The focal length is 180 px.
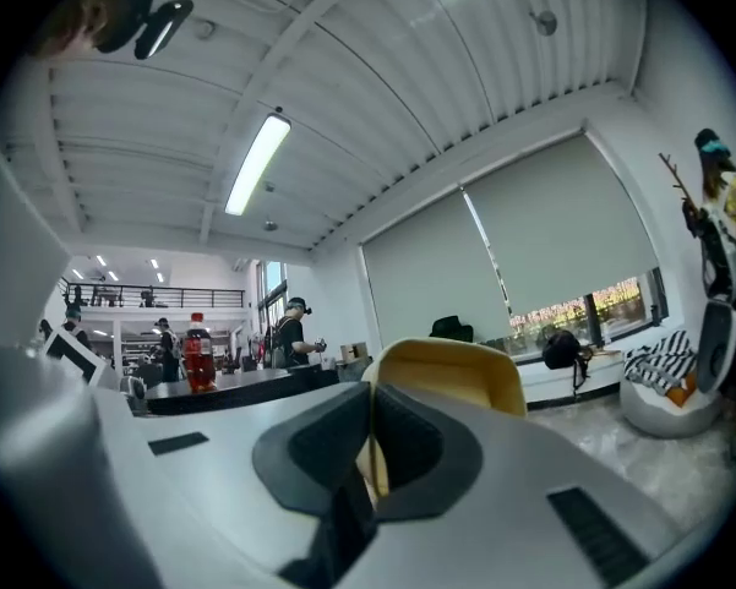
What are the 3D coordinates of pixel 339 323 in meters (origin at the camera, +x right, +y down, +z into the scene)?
(-0.490, 0.513, 3.173)

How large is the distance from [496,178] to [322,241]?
2.95 metres

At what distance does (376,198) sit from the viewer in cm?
255.4

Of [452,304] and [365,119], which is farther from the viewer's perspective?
[452,304]

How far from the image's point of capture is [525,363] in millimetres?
1626

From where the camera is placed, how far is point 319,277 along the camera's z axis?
3.59 meters

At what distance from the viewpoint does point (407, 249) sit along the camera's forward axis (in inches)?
100.25

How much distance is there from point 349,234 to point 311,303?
1645 mm

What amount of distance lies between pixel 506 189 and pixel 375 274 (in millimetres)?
2151

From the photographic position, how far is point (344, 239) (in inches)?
122.16

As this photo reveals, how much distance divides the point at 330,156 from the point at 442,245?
1.70m

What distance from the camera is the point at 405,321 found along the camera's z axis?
2553 millimetres

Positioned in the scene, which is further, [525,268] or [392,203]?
[392,203]

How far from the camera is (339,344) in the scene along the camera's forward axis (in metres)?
3.16

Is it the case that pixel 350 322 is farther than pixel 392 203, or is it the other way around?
pixel 350 322

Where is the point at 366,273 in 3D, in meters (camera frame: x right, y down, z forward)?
(-0.021, -0.347, 3.051)

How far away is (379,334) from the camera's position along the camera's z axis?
285.4cm
